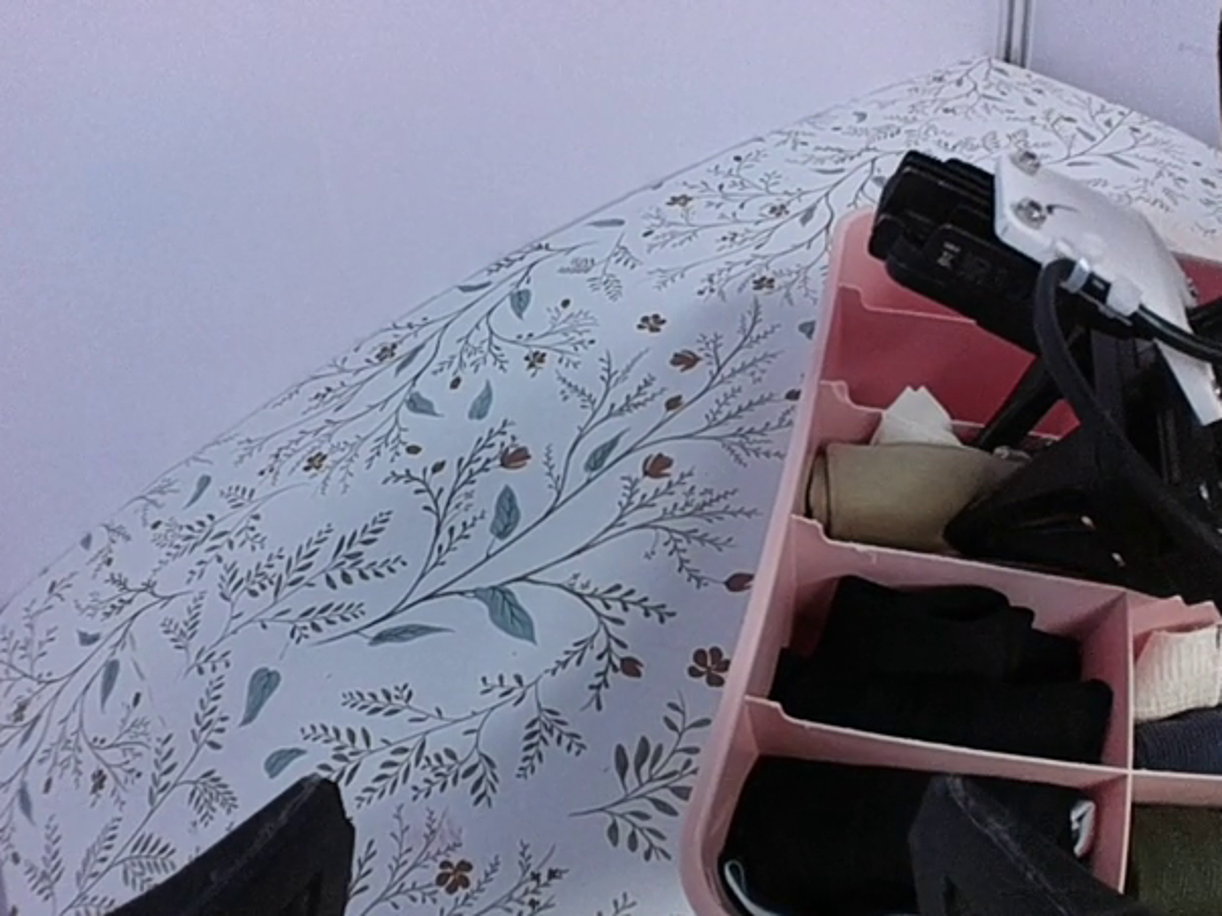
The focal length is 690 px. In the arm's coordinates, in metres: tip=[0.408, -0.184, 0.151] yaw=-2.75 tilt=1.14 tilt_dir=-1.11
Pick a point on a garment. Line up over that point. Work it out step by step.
Garment: at (1206, 740)
Where the gripper would land: (675, 874)
Offset right in the picture ≈ 0.173 m
Offset up in the picture ≈ 0.015 m
Picture right, in the arm's axes = (cos(yaw), sin(yaw)) = (cos(-2.75), sin(-2.75)) = (-0.924, -0.382)
Picture up, in the arm's axes = (-sin(yaw), cos(yaw)) = (0.382, -0.924)
Move = offset right × picture right + offset up × picture up = 0.173 × (-0.924, -0.382) + 0.015 × (0.382, -0.924) = (-0.154, -0.080) m
New position = tip + move = (0.408, -0.184) + (-0.154, -0.080) = (0.254, -0.264) m
Length of the move = √((-0.154)² + (-0.080)²) = 0.174 m
Lined up to begin with (within 0.02 m)? 0.174 ≥ 0.02, so no
